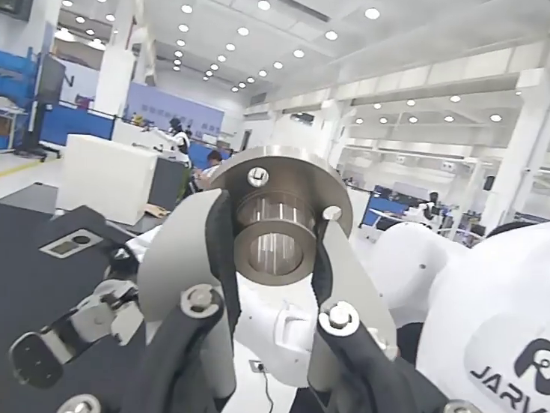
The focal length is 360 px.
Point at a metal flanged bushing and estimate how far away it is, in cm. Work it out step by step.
Position in the image: (280, 190)
Opposite edges: (266, 147), (306, 276)
Apparent size = √((306 - 266)² + (276 - 147)²) = 135 px
Actual size ≈ 4.8 cm
Depth = focal length × actual size / apparent size = 360 × 4.8 / 135 = 12.8 cm
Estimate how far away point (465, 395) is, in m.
0.255
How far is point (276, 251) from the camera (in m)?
0.130
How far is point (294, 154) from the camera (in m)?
0.122
